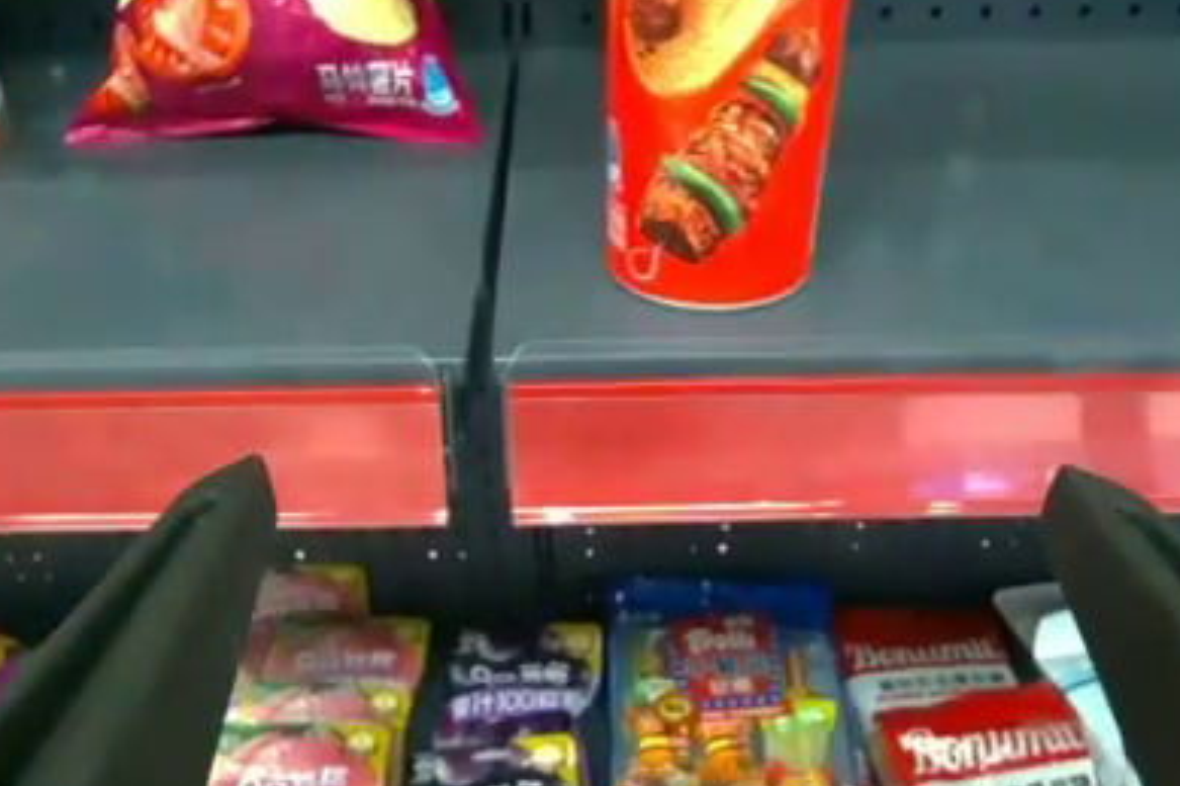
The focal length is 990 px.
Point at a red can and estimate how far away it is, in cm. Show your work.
Location: (720, 132)
Endpoints: (614, 144), (826, 144)
Size in pixels = 826 - 614 = 212 px
Real size ≈ 5.8 cm
Depth = focal length × real size / size in pixels = 990 × 5.8 / 212 = 27.1 cm
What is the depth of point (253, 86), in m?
0.386
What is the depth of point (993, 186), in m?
0.344
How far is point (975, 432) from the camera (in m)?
0.264
